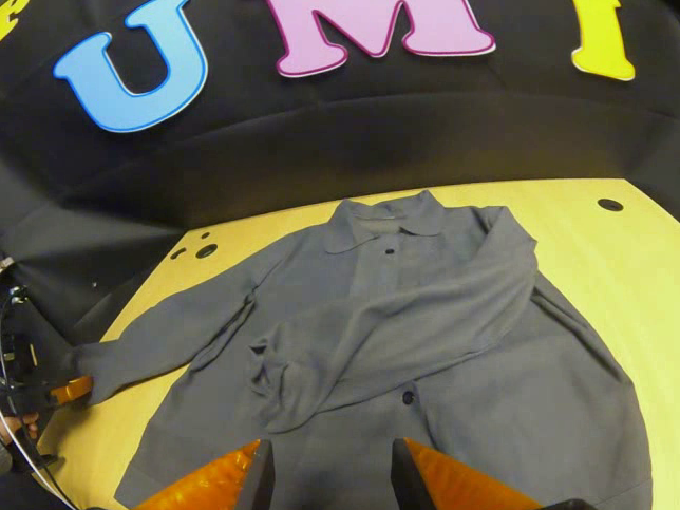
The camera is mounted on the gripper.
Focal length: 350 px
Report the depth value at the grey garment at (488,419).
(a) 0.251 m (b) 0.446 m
(a) 0.251 m
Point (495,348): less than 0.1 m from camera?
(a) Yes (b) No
(b) No
